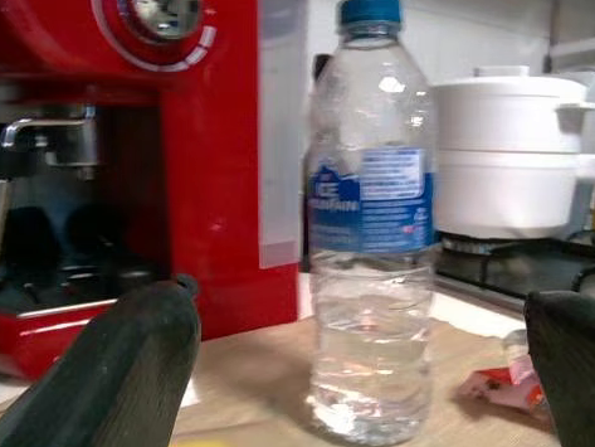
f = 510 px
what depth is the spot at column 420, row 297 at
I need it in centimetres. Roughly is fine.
25 centimetres

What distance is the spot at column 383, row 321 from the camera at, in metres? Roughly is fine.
0.24 metres

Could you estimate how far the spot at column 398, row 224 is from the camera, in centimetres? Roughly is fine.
23 centimetres

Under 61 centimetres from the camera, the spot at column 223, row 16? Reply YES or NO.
YES

